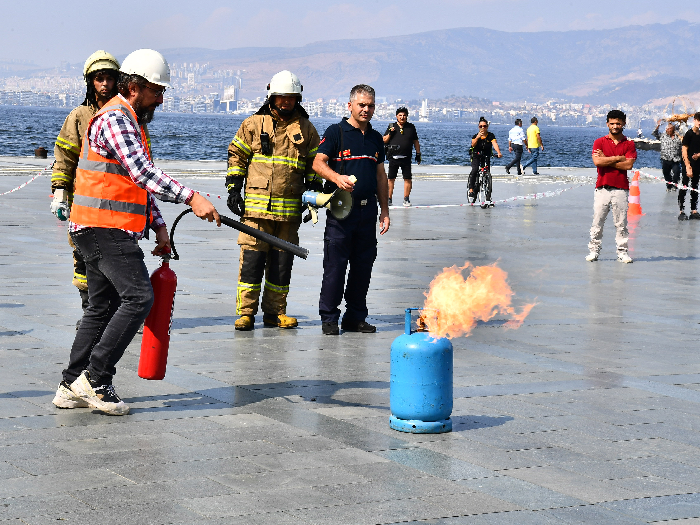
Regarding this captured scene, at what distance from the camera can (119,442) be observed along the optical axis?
5.00 meters

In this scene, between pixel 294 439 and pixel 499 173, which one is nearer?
pixel 294 439

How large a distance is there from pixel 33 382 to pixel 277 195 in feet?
9.42

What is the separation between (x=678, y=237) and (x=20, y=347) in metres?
12.5

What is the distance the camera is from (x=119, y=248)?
543 cm

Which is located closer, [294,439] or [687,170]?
[294,439]

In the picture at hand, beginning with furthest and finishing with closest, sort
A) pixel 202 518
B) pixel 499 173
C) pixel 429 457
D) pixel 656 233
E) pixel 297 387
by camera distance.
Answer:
pixel 499 173, pixel 656 233, pixel 297 387, pixel 429 457, pixel 202 518

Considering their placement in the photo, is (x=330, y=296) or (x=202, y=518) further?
(x=330, y=296)

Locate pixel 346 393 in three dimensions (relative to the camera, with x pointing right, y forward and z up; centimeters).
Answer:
(-2, 618, -82)

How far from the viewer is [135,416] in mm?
5525

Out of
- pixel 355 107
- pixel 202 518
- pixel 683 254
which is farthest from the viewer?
pixel 683 254

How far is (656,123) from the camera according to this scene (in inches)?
1135

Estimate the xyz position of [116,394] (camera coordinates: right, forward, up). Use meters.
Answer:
(-1.37, 5.74, -0.77)

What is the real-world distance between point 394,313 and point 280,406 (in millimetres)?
3523

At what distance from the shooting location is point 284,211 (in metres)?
8.31

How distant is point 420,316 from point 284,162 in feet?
10.2

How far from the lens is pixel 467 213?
20240 mm

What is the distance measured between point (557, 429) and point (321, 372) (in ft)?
6.15

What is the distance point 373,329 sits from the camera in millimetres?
8321

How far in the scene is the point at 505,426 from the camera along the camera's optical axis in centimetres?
552

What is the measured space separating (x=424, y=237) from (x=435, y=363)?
10360 millimetres

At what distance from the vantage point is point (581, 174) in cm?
3677

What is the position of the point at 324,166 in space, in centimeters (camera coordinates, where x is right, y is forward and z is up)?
(-21, 805, 79)
